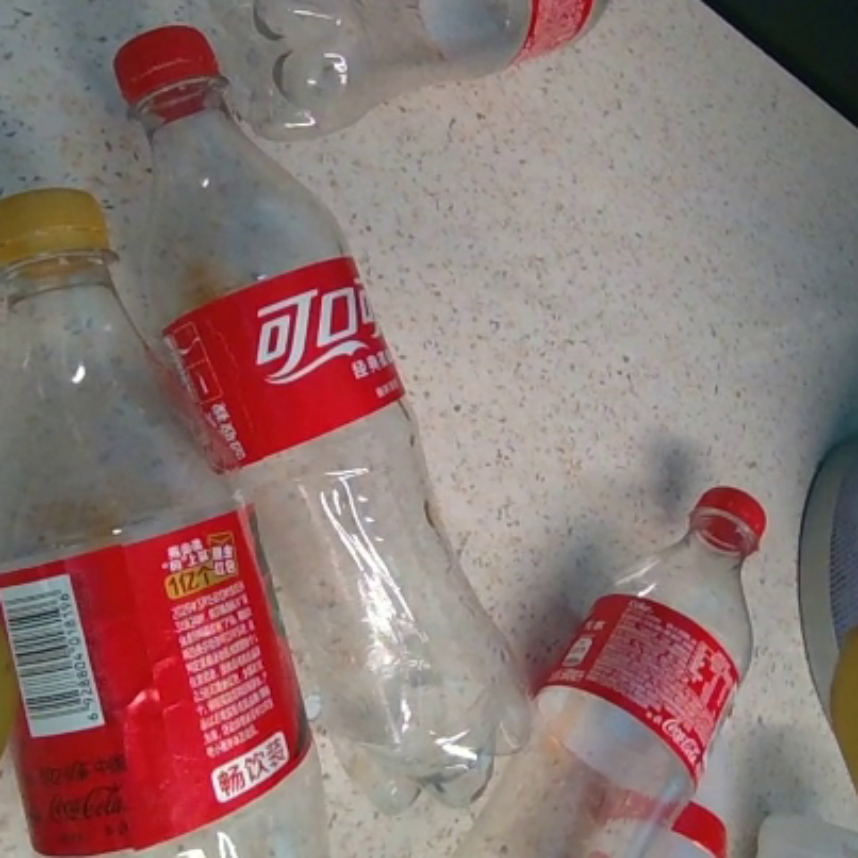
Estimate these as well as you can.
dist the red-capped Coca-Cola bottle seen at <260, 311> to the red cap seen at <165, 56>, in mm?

83 millimetres

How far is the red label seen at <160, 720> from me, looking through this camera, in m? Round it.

0.18 metres

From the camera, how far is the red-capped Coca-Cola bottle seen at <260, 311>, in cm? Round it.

23 centimetres

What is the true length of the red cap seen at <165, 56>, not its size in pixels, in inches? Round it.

1 inch

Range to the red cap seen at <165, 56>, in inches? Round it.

10 inches

